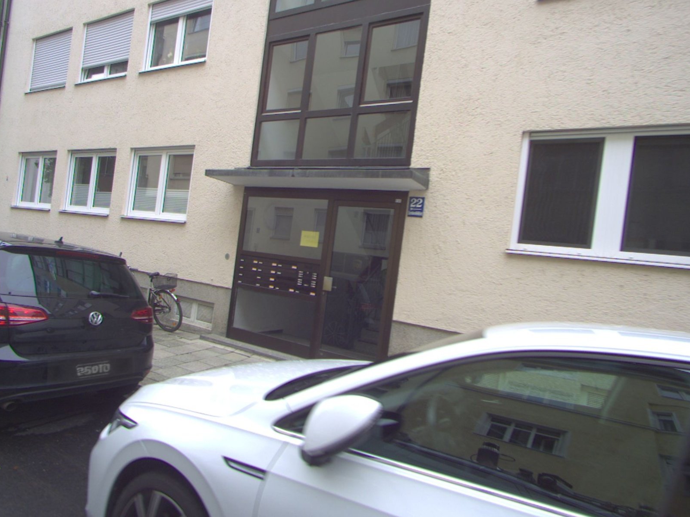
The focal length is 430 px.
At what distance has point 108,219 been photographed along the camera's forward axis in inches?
330

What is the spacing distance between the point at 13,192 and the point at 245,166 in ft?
24.9

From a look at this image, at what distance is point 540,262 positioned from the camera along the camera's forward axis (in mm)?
4754

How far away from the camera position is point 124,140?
8.30 metres

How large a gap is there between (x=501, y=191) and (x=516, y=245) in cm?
61

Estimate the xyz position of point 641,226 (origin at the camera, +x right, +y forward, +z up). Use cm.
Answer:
(299, 448, 31)

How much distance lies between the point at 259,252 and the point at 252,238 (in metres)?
0.30

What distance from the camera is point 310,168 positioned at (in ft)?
20.3

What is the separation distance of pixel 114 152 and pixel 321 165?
5.16 m

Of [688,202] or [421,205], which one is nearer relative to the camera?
[688,202]

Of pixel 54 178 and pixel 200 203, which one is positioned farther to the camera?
pixel 54 178

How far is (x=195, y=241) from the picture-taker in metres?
7.23

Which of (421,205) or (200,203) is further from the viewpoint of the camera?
(200,203)

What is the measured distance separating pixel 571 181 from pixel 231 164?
4.86 metres

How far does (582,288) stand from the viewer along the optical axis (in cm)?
456

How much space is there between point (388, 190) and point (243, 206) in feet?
8.10

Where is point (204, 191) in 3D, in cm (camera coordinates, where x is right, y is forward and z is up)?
(-241, 719, 110)

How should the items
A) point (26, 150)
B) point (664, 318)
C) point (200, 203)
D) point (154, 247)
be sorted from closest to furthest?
point (664, 318)
point (200, 203)
point (154, 247)
point (26, 150)

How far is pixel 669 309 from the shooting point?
13.9ft

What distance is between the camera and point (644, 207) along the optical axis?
4521mm

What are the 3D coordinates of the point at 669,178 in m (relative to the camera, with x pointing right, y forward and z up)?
(3.17, 4.37, 0.75)

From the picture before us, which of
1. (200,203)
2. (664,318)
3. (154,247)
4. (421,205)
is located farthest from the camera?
(154,247)

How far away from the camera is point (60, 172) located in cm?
938
